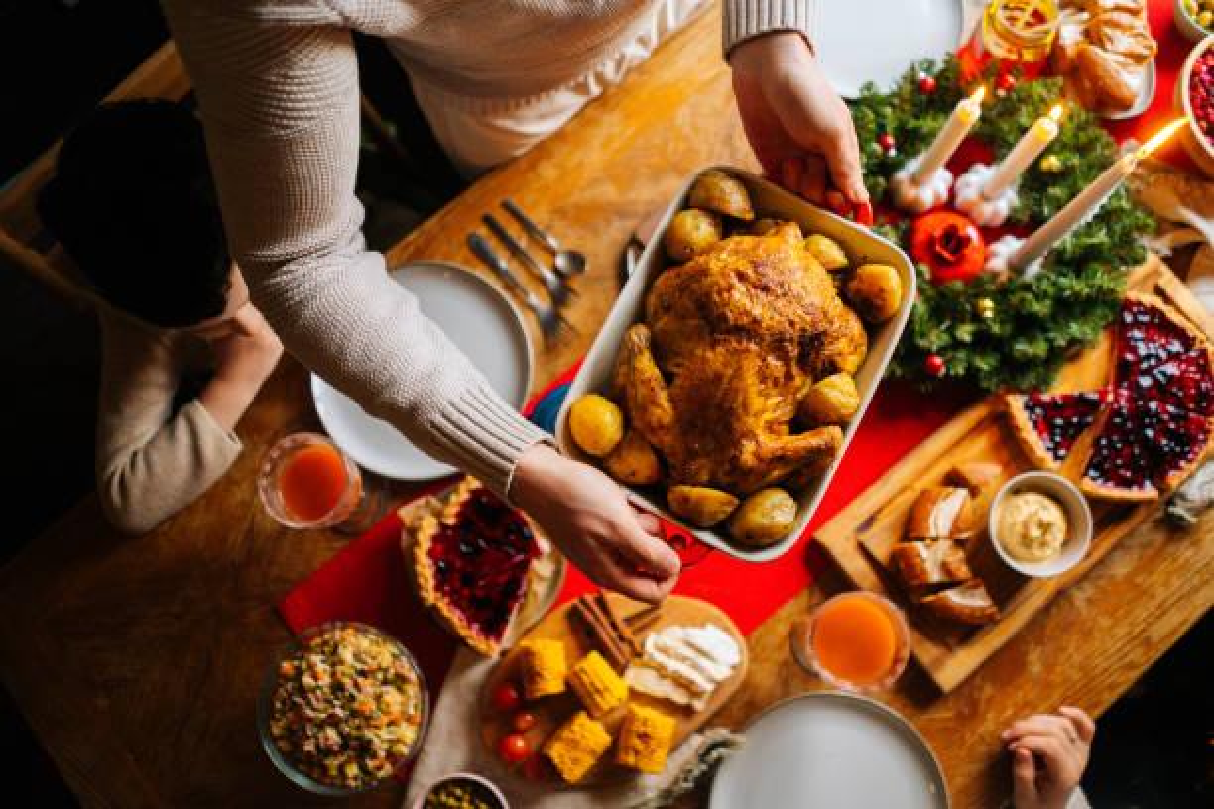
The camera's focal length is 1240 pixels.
Question: Tell me the distance between the camera and the christmas wreath at (990, 302). Roughly is fine.
Answer: 1.4 meters.

Question: What's the depth of the cranberry pie at (1131, 409) in this frame? Roughly is fine.
Answer: 1.4 meters.

Question: Verify: the pie slice on plate at (473, 564) has smaller depth from the camera than the white baking dish at (633, 314). Yes or no?
Answer: No.

Question: For this image, determine the depth of the point at (1082, 655). Roughly is fine.
Answer: 1.4 meters.

Question: Tell which is farther away: the point at (790, 215) or the white dinner plate at (469, 334).
Answer: The white dinner plate at (469, 334).

Question: At what distance from the camera does the point at (760, 641) appear? Roughly is fine.
Answer: 1.4 meters.

Question: need distance the white dinner plate at (469, 334) to the pie slice on plate at (473, 564)
Roughly is fine.
Answer: 0.3 meters.

Question: Please estimate how far the cranberry pie at (1131, 409) lies from the christmas wreath at (990, 302). Roughly is fine.
Answer: 0.2 meters.

